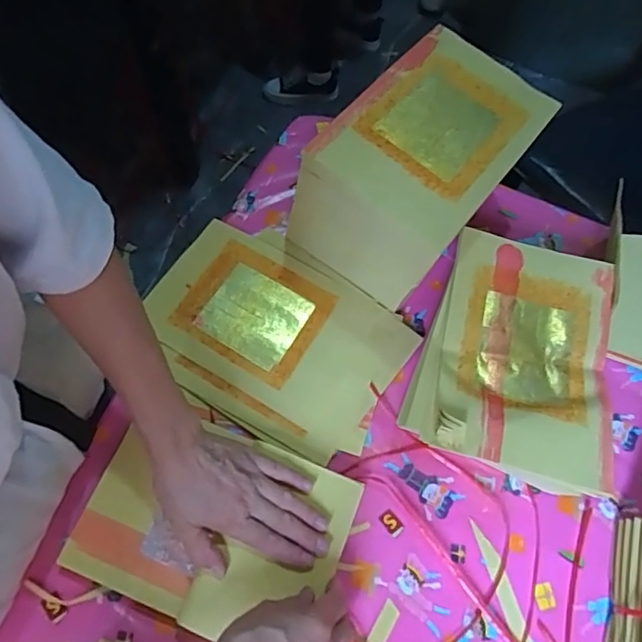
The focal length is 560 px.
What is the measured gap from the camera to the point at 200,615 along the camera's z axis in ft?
1.67

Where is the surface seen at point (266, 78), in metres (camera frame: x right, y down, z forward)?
(-0.162, -0.722, 1.601)

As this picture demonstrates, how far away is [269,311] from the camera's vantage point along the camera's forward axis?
0.63 m

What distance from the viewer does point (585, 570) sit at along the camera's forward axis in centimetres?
56.5

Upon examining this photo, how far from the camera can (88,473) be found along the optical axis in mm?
571

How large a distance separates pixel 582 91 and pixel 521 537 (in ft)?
4.99

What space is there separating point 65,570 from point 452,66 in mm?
613

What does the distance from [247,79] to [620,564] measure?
153.5cm

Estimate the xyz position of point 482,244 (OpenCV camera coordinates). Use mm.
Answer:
(167, -80, 571)

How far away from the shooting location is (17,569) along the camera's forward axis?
1.495ft

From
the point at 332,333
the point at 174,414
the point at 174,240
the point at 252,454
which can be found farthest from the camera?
the point at 174,240

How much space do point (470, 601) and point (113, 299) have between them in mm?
421

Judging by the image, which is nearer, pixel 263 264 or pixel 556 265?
pixel 556 265

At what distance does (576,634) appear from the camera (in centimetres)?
54.7

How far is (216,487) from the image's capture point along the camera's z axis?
0.51m

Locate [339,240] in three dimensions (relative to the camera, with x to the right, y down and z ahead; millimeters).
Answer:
(20, -86, 586)

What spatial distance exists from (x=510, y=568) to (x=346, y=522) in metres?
0.17

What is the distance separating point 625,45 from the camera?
149.8cm

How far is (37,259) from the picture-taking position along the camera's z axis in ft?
1.20

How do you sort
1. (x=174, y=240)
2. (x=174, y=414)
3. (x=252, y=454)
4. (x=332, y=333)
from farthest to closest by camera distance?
(x=174, y=240), (x=332, y=333), (x=252, y=454), (x=174, y=414)

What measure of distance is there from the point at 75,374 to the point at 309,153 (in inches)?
12.03

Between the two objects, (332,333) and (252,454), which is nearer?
(252,454)
